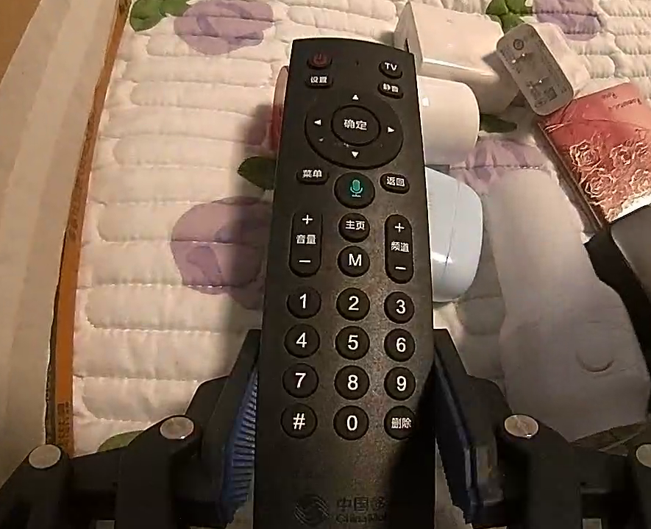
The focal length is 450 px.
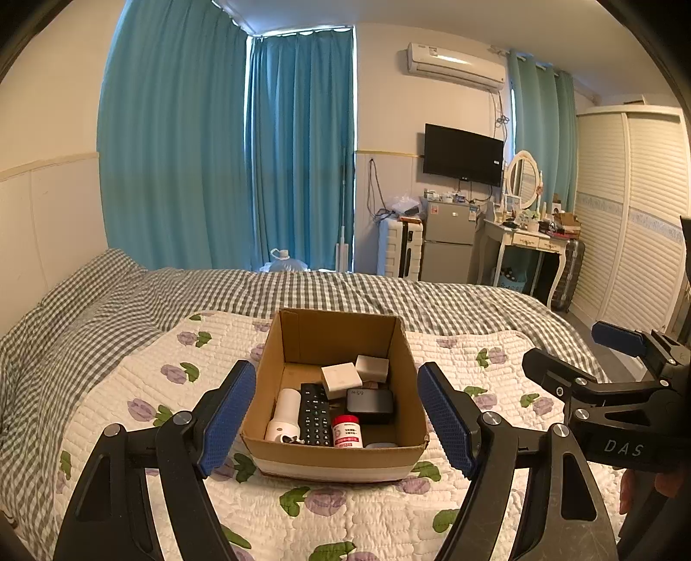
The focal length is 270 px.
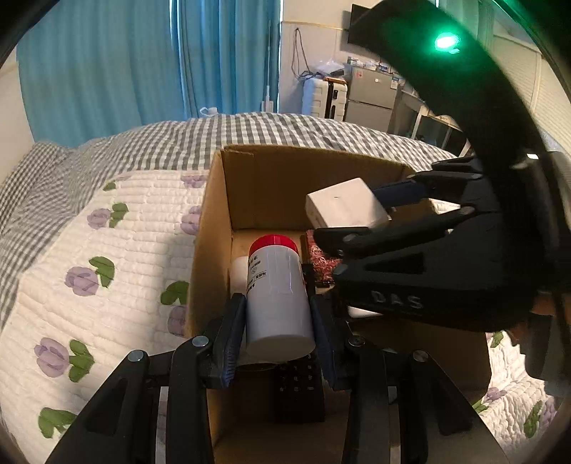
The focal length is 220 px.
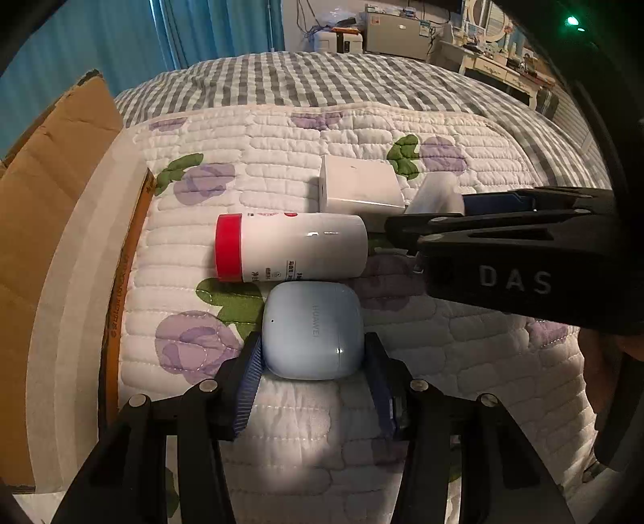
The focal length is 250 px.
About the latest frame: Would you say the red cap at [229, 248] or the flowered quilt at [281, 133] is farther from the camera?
The flowered quilt.
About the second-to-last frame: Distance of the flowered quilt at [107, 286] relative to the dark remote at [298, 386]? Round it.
About 21 cm.
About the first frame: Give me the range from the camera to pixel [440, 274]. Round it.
About 14 cm.
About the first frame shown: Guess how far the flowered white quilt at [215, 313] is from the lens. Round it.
About 14 cm.
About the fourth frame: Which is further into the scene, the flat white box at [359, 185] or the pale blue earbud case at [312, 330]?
The flat white box.
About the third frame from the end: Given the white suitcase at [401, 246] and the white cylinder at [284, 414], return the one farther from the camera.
The white suitcase.
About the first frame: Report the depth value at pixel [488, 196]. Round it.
About 16 cm.
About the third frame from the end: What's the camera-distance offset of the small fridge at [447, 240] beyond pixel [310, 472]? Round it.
About 157 cm.
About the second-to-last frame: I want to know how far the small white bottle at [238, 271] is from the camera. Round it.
About 19 cm.
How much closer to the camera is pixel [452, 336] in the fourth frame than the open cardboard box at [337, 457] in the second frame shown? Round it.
10 cm.
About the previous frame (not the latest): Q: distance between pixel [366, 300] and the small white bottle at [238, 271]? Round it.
About 13 cm.
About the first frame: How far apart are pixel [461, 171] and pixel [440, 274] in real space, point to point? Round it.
About 5 cm.
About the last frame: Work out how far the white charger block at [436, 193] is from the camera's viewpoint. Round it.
About 12 cm.
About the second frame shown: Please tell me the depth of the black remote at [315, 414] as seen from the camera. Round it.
About 33 cm.
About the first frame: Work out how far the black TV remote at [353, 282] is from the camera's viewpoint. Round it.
About 11 cm.
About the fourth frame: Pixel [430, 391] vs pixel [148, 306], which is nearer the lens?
Pixel [430, 391].
